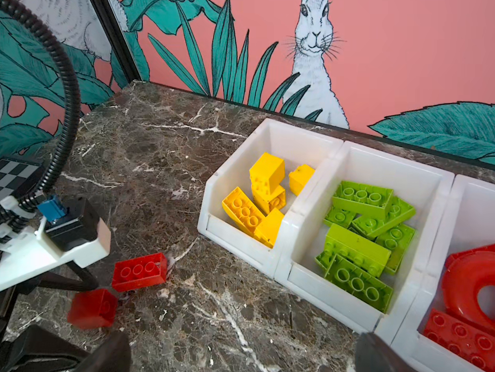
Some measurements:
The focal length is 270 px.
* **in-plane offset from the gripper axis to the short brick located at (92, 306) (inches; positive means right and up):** [-6.8, -6.3]
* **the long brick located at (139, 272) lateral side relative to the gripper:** left
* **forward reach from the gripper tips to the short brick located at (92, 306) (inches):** 6.2
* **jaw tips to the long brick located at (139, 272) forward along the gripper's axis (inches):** 7.7
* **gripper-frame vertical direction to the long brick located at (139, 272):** down
